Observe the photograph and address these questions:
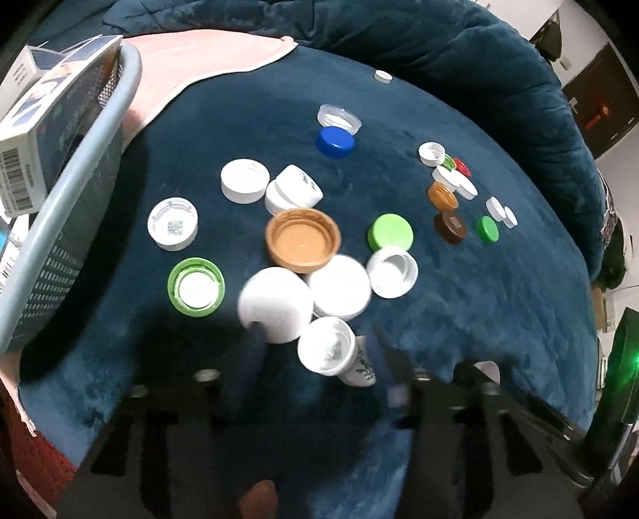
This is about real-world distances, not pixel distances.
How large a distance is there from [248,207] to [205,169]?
4.4 cm

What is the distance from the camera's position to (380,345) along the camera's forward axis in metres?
0.098

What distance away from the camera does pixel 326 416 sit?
11.3 centimetres

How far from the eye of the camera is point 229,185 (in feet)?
0.429

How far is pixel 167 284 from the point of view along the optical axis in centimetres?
11.1

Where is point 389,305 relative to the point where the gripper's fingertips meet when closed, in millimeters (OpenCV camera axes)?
(43, -10, 18)

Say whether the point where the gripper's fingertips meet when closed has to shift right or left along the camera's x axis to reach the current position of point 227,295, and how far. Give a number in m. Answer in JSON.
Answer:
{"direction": "left", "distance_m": 0.048}

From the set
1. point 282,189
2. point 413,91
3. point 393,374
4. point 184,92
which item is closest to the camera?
point 393,374

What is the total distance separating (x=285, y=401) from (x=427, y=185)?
0.674ft

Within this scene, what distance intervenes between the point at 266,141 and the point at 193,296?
0.124 m

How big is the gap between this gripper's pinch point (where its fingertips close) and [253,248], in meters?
0.058

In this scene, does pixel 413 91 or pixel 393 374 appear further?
pixel 413 91

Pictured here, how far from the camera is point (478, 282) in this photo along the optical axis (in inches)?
7.13

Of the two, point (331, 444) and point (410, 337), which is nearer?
point (331, 444)

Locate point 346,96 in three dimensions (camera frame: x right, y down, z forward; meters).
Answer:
(0.031, -0.202, 0.241)

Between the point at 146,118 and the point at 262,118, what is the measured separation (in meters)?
0.103

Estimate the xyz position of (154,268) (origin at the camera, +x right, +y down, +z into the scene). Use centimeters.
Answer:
(-9.0, 0.1, 11.1)

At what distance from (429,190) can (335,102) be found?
0.142 m

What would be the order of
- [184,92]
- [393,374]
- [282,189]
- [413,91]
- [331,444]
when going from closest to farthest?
1. [393,374]
2. [331,444]
3. [282,189]
4. [184,92]
5. [413,91]

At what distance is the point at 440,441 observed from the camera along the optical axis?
0.155 feet

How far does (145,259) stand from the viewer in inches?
4.36

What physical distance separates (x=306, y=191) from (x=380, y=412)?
0.445 ft

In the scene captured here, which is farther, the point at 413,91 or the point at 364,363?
the point at 413,91

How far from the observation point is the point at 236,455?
91mm

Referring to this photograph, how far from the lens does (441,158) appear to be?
8.55 inches

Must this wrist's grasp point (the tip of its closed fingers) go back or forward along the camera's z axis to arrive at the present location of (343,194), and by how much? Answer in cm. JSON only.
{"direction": "forward", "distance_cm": 3.6}

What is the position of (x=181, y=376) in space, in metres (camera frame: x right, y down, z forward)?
(-0.069, 0.055, 0.098)
